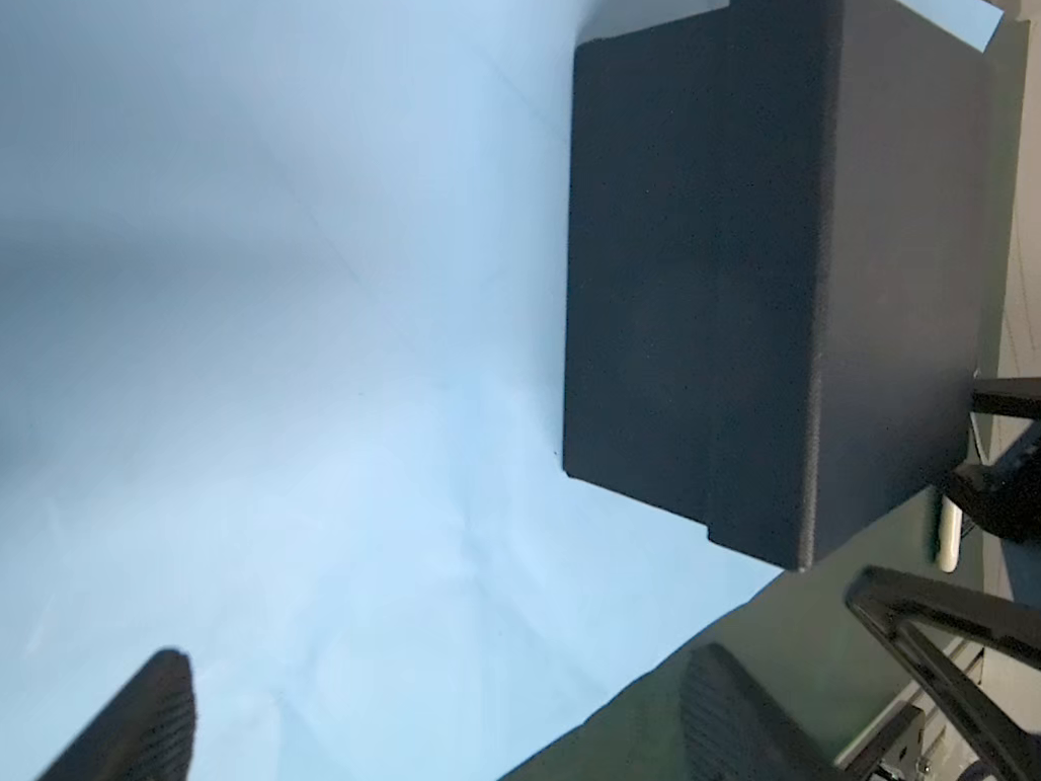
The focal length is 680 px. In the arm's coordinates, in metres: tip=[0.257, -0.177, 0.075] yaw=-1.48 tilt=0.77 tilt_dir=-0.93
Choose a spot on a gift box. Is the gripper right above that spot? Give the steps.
Gift box: at (770, 247)
Where the gripper would land: (231, 537)
Error right in the image ≈ 0.106 m
Error up in the image ≈ 0.057 m
Image right, in the arm's axes = (cos(yaw), sin(yaw)) = (cos(-1.48), sin(-1.48)) = (0.091, -0.996)
Image up, in the arm's axes = (-sin(yaw), cos(yaw)) = (0.996, 0.091)
Move = error right × image right + error up × image up = 0.106 × (0.091, -0.996) + 0.057 × (0.996, 0.091) = (0.066, -0.100) m
Target = tip + move = (0.257, -0.177) + (0.066, -0.100) = (0.323, -0.277) m
Length of the move = √(0.066² + (-0.100)²) = 0.120 m
Lined up (within 0.02 m)? 0.120 ≥ 0.02, so no
